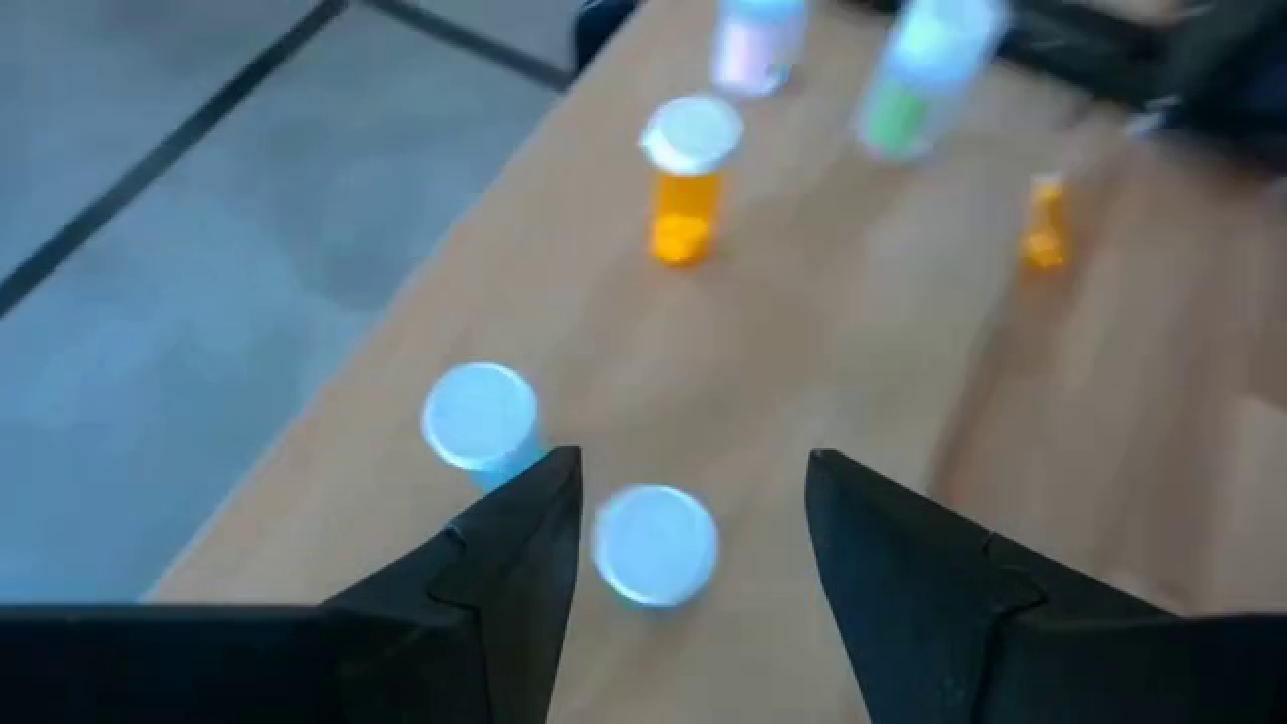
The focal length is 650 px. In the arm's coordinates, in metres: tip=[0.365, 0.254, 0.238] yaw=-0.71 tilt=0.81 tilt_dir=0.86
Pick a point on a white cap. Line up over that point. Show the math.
White cap: at (654, 525)
Spot straight below the gripper: (691, 537)
Error right in the image ≈ -0.009 m
Error up in the image ≈ 0.003 m
Image right, in the arm's axes = (cos(yaw), sin(yaw)) = (cos(-0.71), sin(-0.71)) = (0.758, -0.652)
Image up, in the arm's axes = (-sin(yaw), cos(yaw)) = (0.652, 0.758)
Move = error right · image right + error up · image up = -0.009 · (0.758, -0.652) + 0.003 · (0.652, 0.758) = (-0.005, 0.008) m
Goal = tip + move = (0.365, 0.254) + (-0.005, 0.008) = (0.360, 0.262) m
Distance to move = √((-0.005)² + 0.008²) = 0.009 m
Lined up already (within 0.02 m)? 0.009 < 0.02, so yes
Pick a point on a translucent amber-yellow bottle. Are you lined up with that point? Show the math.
Translucent amber-yellow bottle: at (690, 139)
Spot straight below the gripper: (691, 537)
Error right in the image ≈ 0.003 m
Error up in the image ≈ 0.120 m
Image right, in the arm's axes = (cos(yaw), sin(yaw)) = (cos(-0.71), sin(-0.71)) = (0.758, -0.652)
Image up, in the arm's axes = (-sin(yaw), cos(yaw)) = (0.652, 0.758)
Move = error right · image right + error up · image up = 0.003 · (0.758, -0.652) + 0.120 · (0.652, 0.758) = (0.081, 0.089) m
Goal = tip + move = (0.365, 0.254) + (0.081, 0.089) = (0.446, 0.343) m
Distance to move = √(0.081² + 0.089²) = 0.120 m
Lined up (within 0.02 m)? 0.120 ≥ 0.02, so no
